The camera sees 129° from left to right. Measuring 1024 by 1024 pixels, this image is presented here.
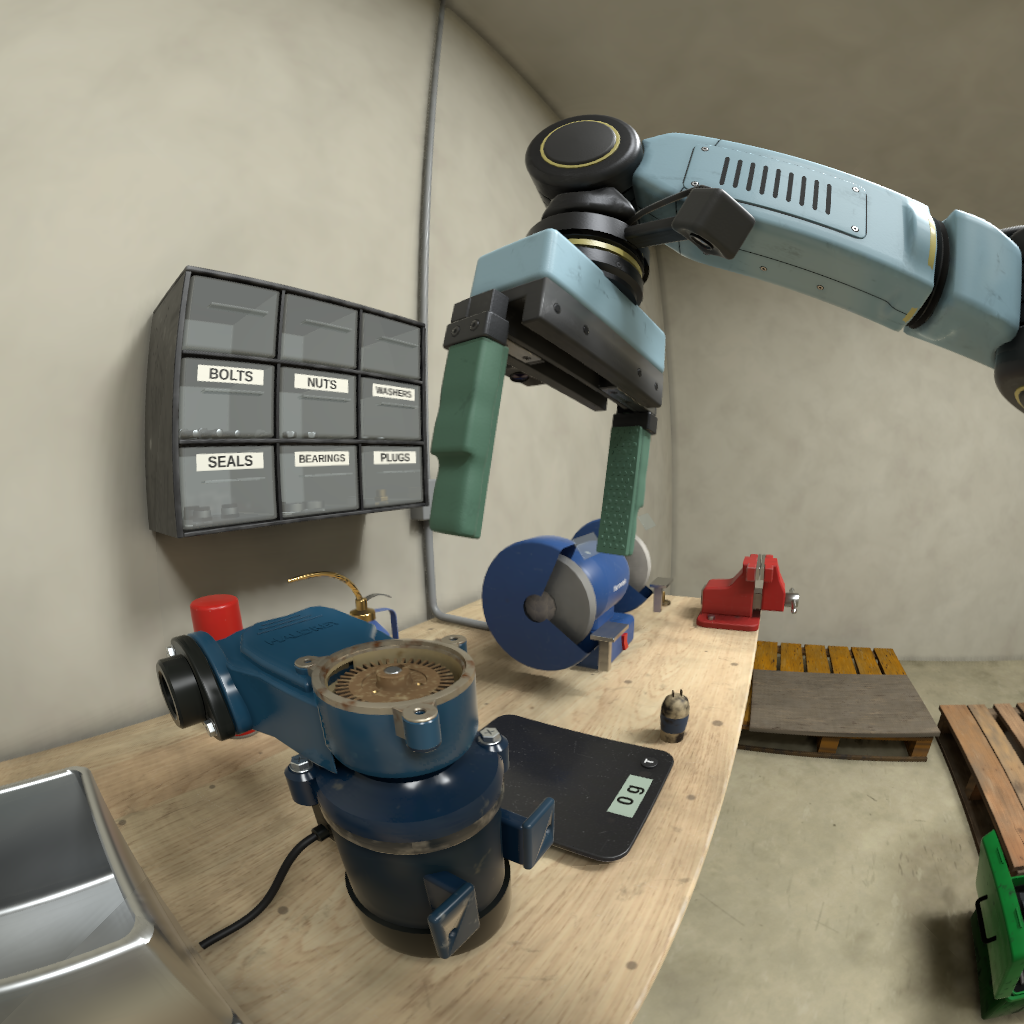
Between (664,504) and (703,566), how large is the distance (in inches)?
20.71

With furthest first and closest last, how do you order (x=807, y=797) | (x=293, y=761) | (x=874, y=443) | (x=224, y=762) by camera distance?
1. (x=874, y=443)
2. (x=807, y=797)
3. (x=224, y=762)
4. (x=293, y=761)

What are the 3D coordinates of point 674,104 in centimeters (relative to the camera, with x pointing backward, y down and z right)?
(-128.8, -173.4, 69.1)

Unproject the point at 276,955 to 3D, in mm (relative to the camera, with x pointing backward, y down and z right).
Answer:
(-172, 303, -161)

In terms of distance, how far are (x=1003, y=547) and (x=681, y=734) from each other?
10.146 feet

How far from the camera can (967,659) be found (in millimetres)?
1763

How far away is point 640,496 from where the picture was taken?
25.3cm

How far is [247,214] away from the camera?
531 millimetres

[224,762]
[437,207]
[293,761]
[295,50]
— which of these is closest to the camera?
[293,761]

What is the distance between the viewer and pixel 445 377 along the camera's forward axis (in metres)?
0.170

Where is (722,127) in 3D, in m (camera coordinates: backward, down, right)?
(-1.378, -1.750, 0.958)

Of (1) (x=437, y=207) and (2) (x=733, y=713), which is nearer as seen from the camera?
(2) (x=733, y=713)

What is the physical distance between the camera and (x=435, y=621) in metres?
0.935

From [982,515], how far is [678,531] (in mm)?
2130

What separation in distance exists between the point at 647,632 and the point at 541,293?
2.535 feet

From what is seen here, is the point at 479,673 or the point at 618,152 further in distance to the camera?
the point at 479,673

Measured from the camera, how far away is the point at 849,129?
1112mm

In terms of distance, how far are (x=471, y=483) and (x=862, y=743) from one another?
7.503ft

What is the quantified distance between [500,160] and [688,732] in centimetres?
151.6

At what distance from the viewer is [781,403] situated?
2.412 metres

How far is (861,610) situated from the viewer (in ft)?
7.268

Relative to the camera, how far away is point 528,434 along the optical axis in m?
1.282
